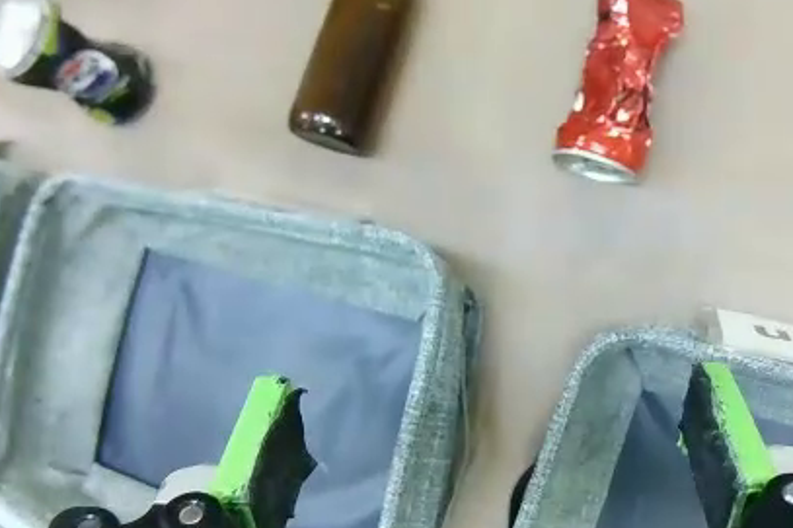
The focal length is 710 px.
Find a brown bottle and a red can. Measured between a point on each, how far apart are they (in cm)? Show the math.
Brown bottle: pixel (361, 32), depth ≈ 42.6 cm
Red can: pixel (620, 76), depth ≈ 39.3 cm
Offset across the image ≈ 15.6 cm
Depth offset = 42.6 - 39.3 = 3.3 cm
Straight-line distance = √(offset across the image² + depth offset²) = √(15.6² + 3.3²) = 15.9 cm
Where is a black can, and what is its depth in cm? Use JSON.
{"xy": [71, 59], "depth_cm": 42.0}
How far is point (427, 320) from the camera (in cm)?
32.2
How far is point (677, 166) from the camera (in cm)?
41.6
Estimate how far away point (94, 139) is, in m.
0.50
